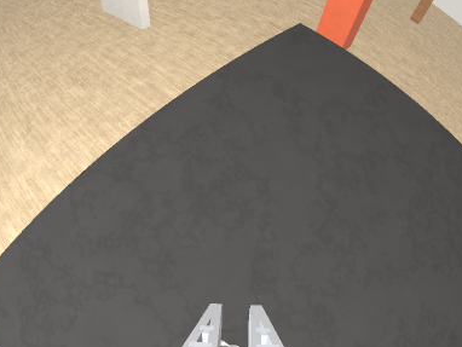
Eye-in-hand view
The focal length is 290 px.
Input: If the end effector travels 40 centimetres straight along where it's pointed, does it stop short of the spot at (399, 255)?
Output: No
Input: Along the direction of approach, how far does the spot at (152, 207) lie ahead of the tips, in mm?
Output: Estimated 282 millimetres.
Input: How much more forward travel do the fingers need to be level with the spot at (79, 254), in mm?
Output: Roughly 211 millimetres ahead of the tips.
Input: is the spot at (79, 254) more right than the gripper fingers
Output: No
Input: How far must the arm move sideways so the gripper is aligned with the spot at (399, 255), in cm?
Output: 26.8 centimetres to the right, roughly.
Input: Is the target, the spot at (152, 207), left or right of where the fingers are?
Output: Left.
